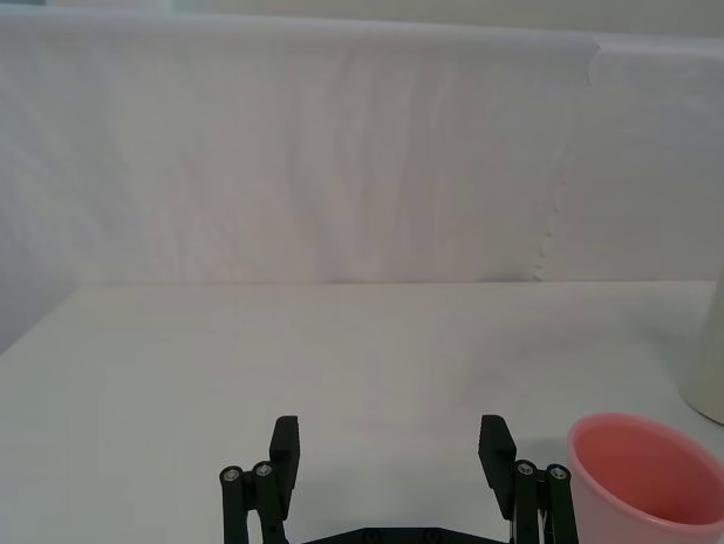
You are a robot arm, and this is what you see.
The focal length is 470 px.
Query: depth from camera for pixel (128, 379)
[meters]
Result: ~0.415 m.
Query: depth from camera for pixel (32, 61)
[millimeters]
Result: ~464 mm.
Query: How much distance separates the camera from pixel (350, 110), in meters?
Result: ~0.518 m.
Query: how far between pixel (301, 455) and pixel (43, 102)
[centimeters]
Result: ~45.0 cm.
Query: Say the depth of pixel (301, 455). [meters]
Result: ~0.343 m.
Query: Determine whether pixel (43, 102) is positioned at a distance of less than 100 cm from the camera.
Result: Yes.
